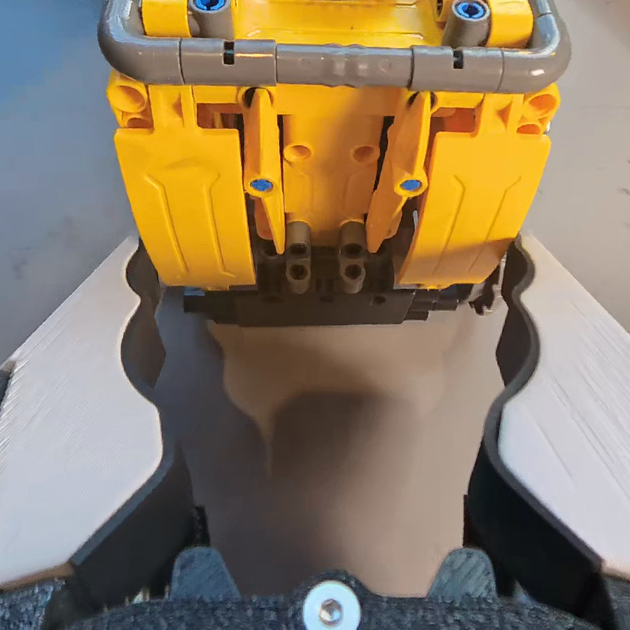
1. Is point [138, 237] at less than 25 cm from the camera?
Yep
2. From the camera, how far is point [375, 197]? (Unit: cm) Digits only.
12.1
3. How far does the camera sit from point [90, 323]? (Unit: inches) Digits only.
3.9
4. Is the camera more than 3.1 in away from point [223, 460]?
Yep
